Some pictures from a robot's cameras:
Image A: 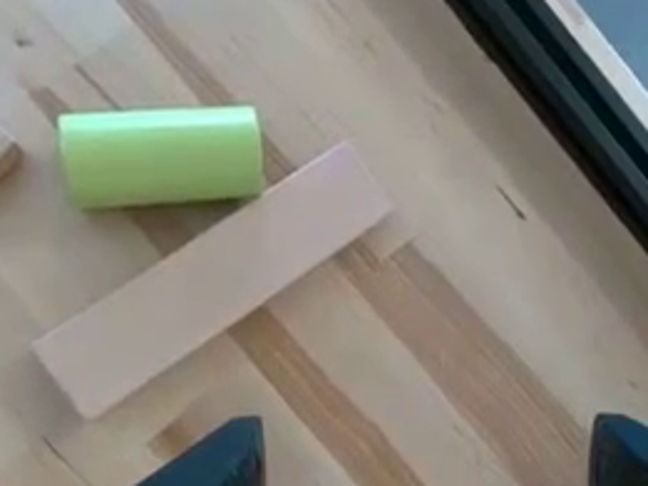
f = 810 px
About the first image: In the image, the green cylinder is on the left.
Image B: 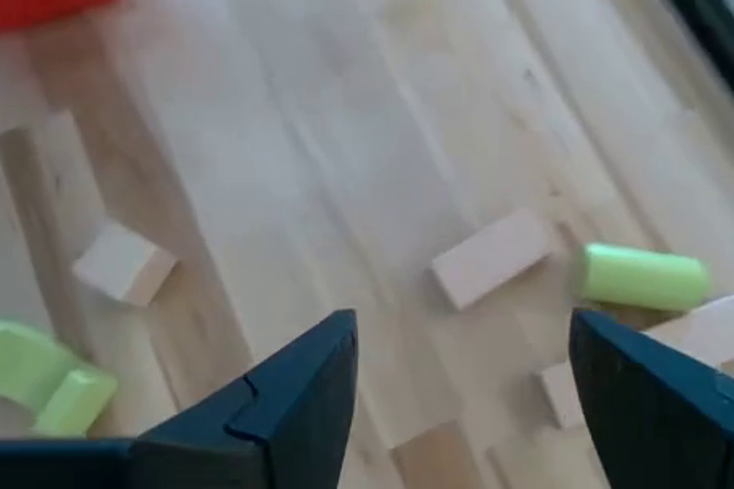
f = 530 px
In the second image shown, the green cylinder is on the right.
